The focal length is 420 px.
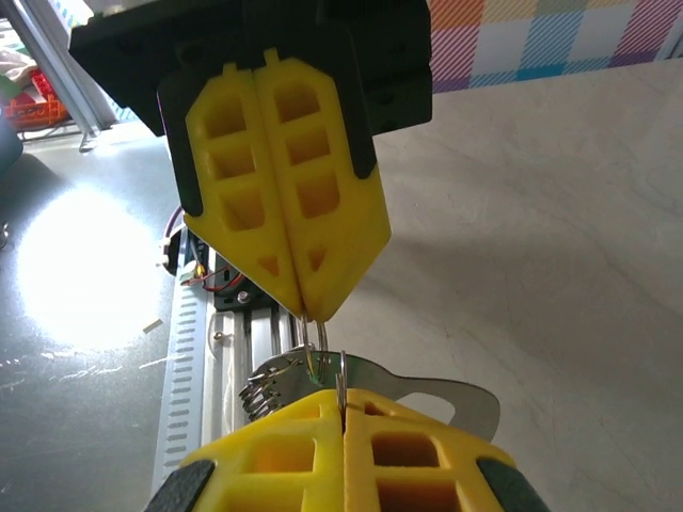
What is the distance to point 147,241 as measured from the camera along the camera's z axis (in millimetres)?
528

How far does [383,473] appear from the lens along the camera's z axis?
0.061m

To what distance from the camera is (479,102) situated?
26.06 inches

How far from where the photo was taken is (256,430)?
7.3 cm

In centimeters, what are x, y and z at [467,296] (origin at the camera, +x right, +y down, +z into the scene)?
(14.1, 4.1, 44.9)

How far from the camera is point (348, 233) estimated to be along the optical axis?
0.324 ft

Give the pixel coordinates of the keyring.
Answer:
(322, 366)

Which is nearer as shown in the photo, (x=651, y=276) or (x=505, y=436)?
(x=505, y=436)

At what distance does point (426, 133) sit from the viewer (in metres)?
0.623

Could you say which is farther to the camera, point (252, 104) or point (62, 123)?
point (62, 123)

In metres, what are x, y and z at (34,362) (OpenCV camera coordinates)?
(-0.315, 0.109, 0.434)

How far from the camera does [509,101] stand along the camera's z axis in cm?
65.8

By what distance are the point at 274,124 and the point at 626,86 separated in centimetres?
77.7

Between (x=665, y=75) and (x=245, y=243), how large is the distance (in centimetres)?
85.1

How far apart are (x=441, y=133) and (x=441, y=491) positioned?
0.618m

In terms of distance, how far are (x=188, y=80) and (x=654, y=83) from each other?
2.665 feet

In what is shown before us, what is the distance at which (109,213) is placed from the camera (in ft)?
1.854

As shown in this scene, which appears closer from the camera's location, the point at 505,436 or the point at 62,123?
the point at 505,436
